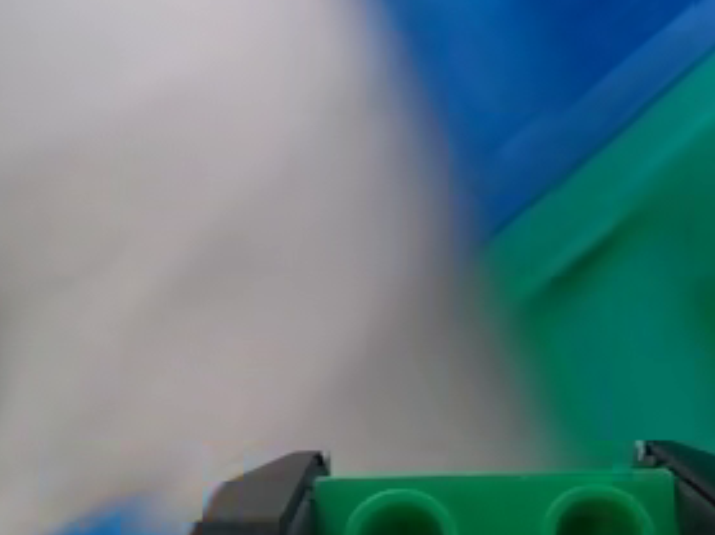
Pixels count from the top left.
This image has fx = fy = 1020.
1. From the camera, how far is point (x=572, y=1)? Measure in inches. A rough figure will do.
12 inches.
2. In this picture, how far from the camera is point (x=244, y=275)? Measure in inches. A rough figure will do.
9 inches.
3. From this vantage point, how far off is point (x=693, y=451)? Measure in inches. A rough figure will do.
3 inches.
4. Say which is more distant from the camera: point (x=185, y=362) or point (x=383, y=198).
Point (x=383, y=198).
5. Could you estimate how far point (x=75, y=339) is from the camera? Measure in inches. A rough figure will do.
8 inches.
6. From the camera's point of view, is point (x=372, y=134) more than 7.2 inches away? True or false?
True.
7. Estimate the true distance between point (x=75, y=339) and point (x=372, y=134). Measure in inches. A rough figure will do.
4 inches.
